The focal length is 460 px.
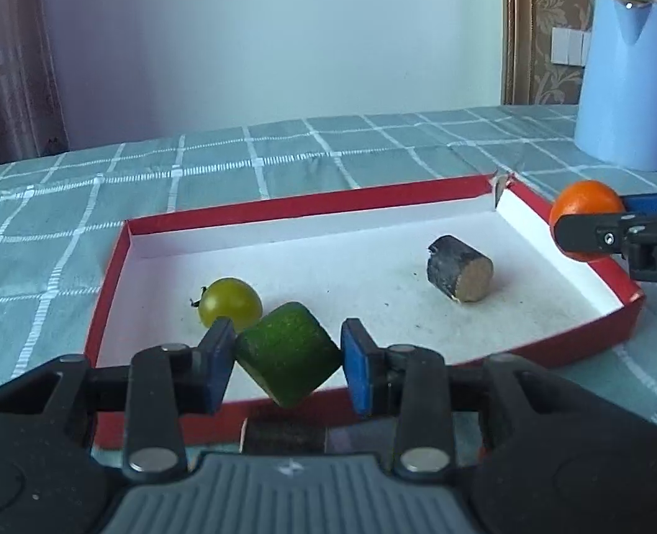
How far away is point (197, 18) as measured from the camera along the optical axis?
102.6cm

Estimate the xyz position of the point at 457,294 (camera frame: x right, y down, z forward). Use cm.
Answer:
(8.1, 1.8, 28.1)

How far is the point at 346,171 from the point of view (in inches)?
19.25

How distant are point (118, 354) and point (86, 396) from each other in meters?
0.180

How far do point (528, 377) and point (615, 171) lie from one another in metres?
0.533

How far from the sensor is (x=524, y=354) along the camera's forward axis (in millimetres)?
215

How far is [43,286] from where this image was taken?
1.010 ft

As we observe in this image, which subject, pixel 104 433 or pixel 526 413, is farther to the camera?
pixel 104 433

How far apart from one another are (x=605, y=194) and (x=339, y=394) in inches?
6.51

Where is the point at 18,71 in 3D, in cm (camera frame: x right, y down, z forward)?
(-81.8, -50.1, 94.1)

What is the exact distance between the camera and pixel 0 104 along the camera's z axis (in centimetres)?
91.7

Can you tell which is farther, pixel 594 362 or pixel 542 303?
pixel 542 303

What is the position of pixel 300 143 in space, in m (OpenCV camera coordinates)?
(-0.035, -0.158, 0.576)

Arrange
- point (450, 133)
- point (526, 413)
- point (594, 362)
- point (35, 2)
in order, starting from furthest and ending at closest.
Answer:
point (35, 2) → point (450, 133) → point (594, 362) → point (526, 413)

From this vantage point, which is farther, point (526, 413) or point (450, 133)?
point (450, 133)

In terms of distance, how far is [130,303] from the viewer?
28.6 cm

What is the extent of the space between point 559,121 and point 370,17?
59.1cm

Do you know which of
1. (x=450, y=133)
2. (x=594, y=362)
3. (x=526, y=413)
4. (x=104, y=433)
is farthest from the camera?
(x=450, y=133)

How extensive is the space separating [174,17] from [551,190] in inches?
40.29

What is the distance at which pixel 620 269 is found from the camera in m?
0.262

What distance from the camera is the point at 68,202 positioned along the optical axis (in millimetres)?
435

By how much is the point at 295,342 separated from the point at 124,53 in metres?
1.221

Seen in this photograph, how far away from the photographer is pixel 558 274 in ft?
1.041
